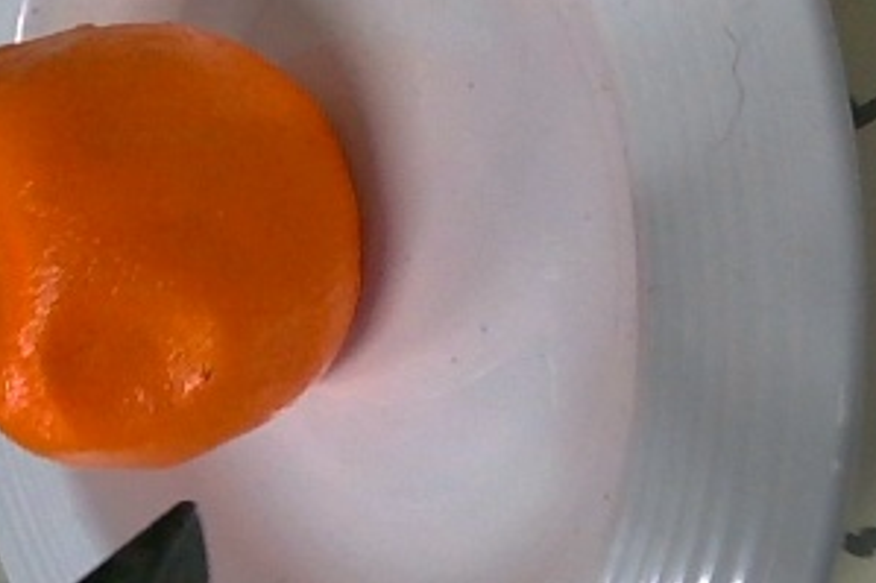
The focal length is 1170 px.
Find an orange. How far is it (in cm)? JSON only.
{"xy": [139, 197], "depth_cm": 16.4}
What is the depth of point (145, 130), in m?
0.168
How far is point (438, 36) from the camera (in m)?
0.188
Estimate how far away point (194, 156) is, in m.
0.169
